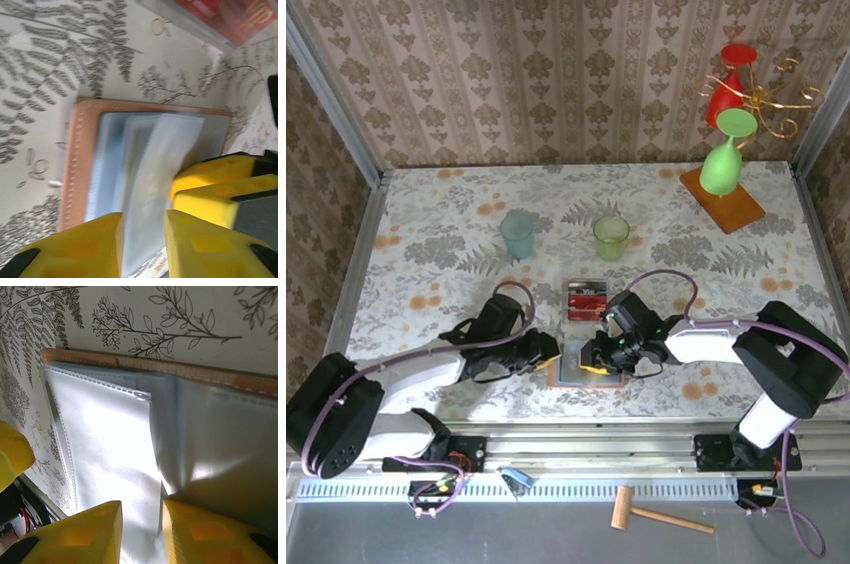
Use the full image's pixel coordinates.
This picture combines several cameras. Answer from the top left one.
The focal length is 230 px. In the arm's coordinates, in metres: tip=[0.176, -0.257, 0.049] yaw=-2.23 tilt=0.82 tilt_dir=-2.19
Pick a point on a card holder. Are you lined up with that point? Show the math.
Card holder: at (77, 168)
Going straight down, the gripper lands at: (97, 189)
Offset right in the image ≈ -0.008 m
Offset up in the image ≈ 0.015 m
Image right, in the arm's axes = (cos(yaw), sin(yaw)) = (cos(-2.23), sin(-2.23)) = (-0.612, -0.790)
Image up, in the arm's axes = (-sin(yaw), cos(yaw)) = (0.790, -0.612)
Move = offset right × image right + offset up × image up = -0.008 × (-0.612, -0.790) + 0.015 × (0.790, -0.612) = (0.017, -0.003) m
Goal = tip + move = (0.176, -0.257) + (0.017, -0.003) = (0.193, -0.260) m
Distance to move = √(0.017² + (-0.003)²) = 0.017 m
Lined up (within 0.02 m)? 0.017 < 0.02, so yes
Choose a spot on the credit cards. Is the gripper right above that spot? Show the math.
Credit cards: at (225, 14)
Going straight down, the gripper lands at: (97, 189)
Offset right in the image ≈ 0.084 m
Offset up in the image ≈ 0.081 m
Image right, in the arm's axes = (cos(yaw), sin(yaw)) = (cos(-2.23), sin(-2.23)) = (-0.612, -0.790)
Image up, in the arm's axes = (-sin(yaw), cos(yaw)) = (0.790, -0.612)
Move = offset right × image right + offset up × image up = 0.084 × (-0.612, -0.790) + 0.081 × (0.790, -0.612) = (0.013, -0.116) m
Goal = tip + move = (0.176, -0.257) + (0.013, -0.116) = (0.189, -0.373) m
Distance to move = √(0.013² + (-0.116)²) = 0.117 m
Lined up (within 0.02 m)? 0.117 ≥ 0.02, so no
